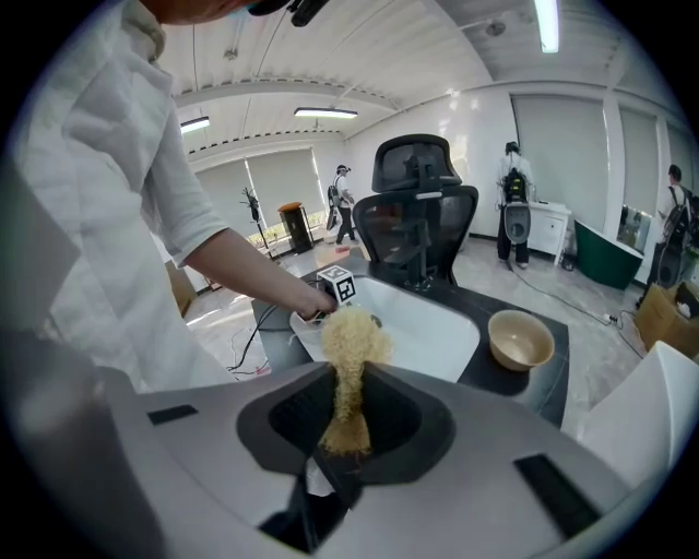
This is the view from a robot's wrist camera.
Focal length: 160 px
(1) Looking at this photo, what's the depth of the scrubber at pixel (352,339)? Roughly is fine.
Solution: 4 inches
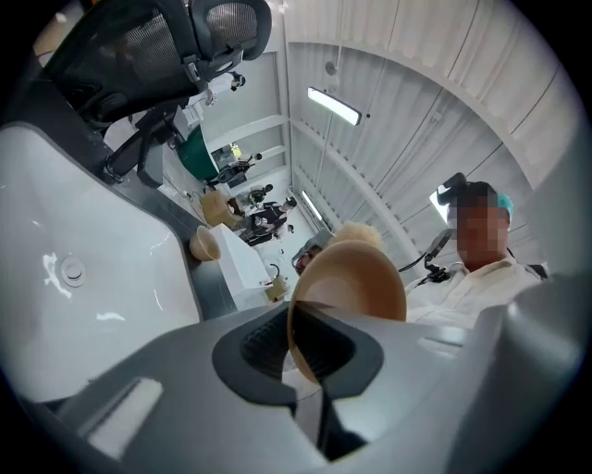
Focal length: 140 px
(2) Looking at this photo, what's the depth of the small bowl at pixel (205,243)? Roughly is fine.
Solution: 16 inches
